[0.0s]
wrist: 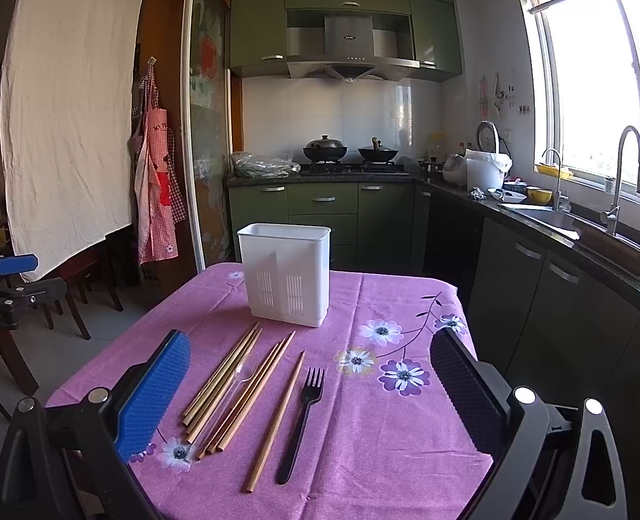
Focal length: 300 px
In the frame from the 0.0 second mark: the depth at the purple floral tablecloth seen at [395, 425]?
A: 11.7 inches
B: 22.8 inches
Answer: A
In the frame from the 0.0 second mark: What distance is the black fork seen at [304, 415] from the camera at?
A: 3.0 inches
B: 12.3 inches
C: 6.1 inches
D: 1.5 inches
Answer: B
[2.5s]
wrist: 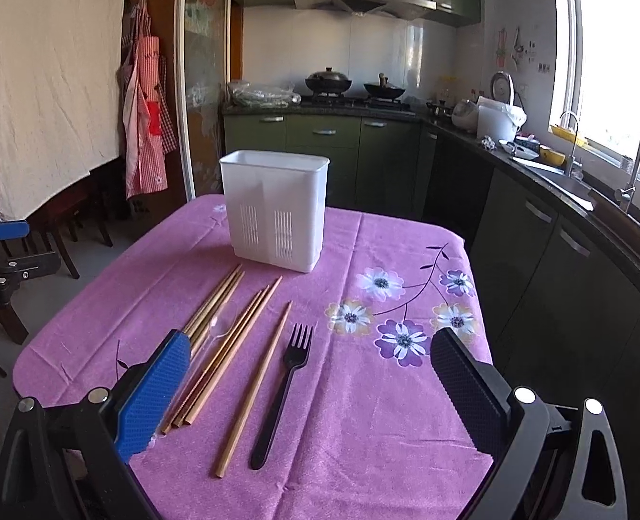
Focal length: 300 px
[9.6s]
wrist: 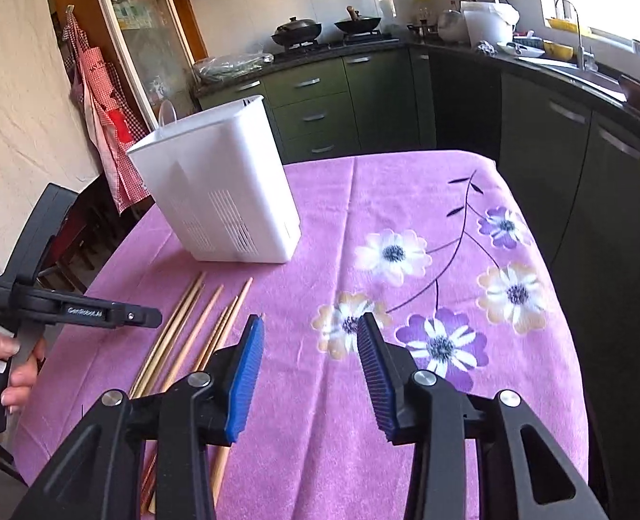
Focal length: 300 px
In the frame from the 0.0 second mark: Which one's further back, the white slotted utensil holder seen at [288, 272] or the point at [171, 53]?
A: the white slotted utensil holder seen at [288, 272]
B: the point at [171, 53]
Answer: B
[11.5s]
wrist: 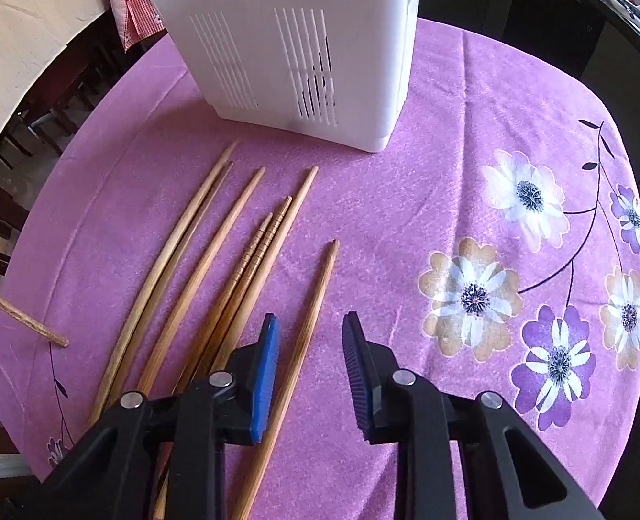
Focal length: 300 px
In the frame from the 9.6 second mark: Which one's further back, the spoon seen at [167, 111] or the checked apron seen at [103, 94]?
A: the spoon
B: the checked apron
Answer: B
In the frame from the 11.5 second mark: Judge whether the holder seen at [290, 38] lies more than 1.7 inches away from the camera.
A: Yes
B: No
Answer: A
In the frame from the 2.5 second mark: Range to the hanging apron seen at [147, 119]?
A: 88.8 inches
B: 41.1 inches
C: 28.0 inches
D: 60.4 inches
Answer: B
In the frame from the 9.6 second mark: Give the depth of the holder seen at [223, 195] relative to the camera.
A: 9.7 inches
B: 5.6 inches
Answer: A
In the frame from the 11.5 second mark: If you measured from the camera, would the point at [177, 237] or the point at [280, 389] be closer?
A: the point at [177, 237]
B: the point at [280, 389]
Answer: B
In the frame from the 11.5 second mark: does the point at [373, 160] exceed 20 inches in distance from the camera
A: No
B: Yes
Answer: A
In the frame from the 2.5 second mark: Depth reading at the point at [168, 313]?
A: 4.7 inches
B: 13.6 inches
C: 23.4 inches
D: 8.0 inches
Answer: B
